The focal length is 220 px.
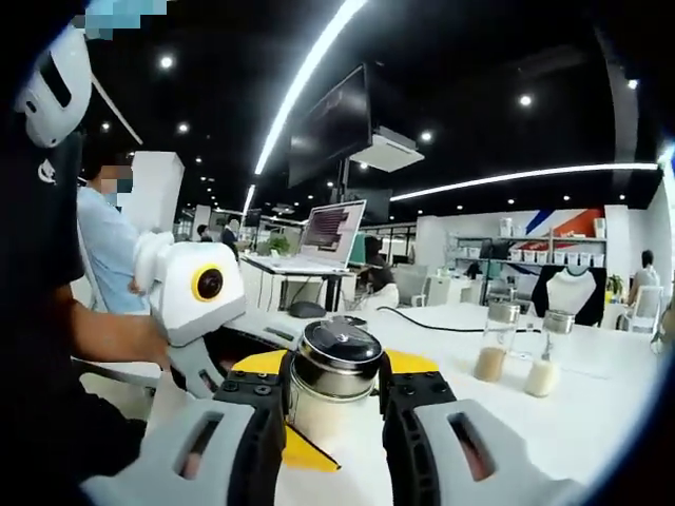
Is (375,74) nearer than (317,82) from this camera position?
Yes

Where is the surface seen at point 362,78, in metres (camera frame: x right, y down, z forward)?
(0.092, -0.580, 0.571)

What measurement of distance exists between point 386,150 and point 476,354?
3.127m

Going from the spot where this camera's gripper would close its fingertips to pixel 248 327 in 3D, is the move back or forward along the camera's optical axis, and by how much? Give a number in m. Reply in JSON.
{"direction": "forward", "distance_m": 0.034}

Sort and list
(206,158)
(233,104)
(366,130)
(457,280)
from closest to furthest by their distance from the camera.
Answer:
(366,130) < (233,104) < (457,280) < (206,158)

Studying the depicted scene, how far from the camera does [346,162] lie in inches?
34.38

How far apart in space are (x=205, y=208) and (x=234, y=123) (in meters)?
3.461

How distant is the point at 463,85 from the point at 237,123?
11.367 feet

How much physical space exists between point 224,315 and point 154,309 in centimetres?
5.6

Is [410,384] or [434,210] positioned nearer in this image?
[410,384]

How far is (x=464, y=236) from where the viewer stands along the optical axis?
4865mm

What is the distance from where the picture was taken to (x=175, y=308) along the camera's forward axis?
4.41 inches

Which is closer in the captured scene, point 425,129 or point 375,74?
point 375,74

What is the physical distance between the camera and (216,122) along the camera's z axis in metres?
3.005

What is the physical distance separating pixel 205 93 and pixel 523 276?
6.217 meters

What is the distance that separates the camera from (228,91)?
88.51 inches

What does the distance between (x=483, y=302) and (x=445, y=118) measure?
3.044 m

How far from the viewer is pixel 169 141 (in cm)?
339.7

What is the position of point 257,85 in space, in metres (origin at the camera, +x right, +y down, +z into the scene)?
(-1.023, -2.216, 2.217)

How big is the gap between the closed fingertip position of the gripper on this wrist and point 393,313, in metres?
0.591

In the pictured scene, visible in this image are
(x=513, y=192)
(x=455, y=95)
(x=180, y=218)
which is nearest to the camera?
(x=455, y=95)

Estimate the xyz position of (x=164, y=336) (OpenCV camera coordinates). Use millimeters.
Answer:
(-131, 65, 124)

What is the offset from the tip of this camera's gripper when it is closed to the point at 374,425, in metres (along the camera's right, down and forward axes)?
(0.029, 0.117, 0.042)

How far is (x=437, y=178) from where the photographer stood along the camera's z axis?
429.0cm

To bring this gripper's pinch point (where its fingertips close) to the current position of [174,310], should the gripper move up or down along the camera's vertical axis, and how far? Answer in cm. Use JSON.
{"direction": "up", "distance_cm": 1.8}

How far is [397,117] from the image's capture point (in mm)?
2672

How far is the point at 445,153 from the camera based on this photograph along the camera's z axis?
328.3 centimetres
